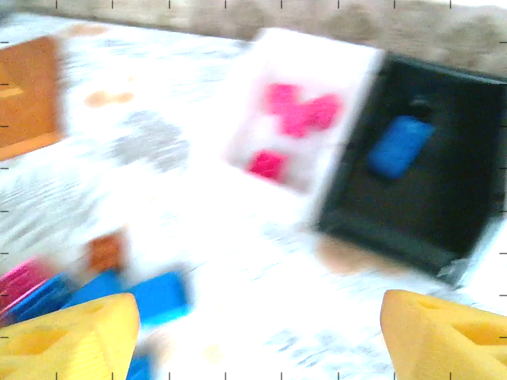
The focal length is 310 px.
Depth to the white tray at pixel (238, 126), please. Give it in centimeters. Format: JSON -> {"answer_cm": 32.5}
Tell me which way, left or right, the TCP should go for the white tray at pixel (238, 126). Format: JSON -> {"answer": "left"}
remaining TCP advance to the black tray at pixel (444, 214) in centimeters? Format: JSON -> {"answer_cm": 17.9}
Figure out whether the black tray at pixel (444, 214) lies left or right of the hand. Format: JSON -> {"answer": "right"}
